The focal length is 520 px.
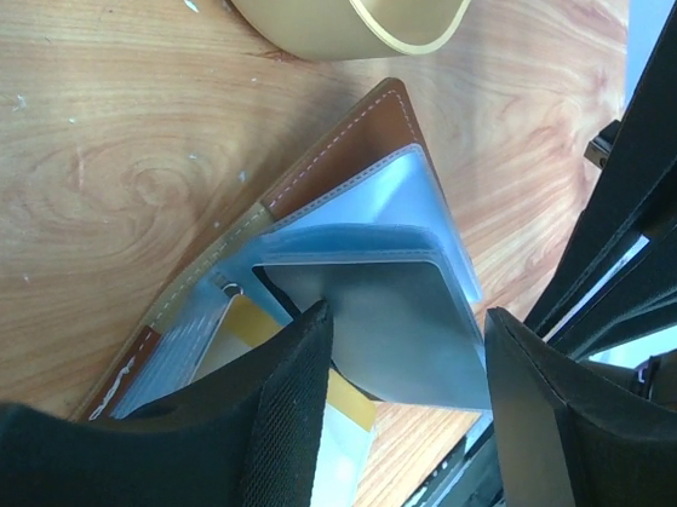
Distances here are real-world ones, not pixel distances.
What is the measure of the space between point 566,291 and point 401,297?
0.049m

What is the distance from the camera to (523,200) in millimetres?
332

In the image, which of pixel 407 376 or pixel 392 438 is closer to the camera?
pixel 407 376

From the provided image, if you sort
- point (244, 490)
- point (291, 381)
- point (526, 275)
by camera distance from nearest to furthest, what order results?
point (244, 490)
point (291, 381)
point (526, 275)

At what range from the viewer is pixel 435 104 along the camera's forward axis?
0.767ft

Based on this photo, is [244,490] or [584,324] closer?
[244,490]

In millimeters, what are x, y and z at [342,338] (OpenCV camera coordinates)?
(2, 26, 162)

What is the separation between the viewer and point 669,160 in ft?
0.387

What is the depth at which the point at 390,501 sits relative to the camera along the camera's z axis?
24.0cm

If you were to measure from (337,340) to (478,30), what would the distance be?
18.4cm

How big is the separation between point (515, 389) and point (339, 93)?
0.401 ft

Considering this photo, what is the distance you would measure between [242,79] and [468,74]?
0.466 feet

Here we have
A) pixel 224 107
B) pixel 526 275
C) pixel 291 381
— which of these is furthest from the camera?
pixel 526 275

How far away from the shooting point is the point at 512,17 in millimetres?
289

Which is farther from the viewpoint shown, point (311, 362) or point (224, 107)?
point (224, 107)

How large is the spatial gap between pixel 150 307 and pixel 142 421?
0.069 m

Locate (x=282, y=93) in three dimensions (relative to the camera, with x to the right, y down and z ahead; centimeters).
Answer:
(-1.7, -4.9, 16.5)

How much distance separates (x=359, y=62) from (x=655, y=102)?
0.106 metres

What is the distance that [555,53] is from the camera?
0.351 meters

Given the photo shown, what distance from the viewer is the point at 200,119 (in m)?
0.144

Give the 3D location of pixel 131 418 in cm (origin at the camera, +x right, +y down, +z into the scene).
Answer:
(-2.9, 2.3, 7.8)

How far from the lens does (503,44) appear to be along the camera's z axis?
0.927ft

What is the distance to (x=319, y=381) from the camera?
4.81 inches
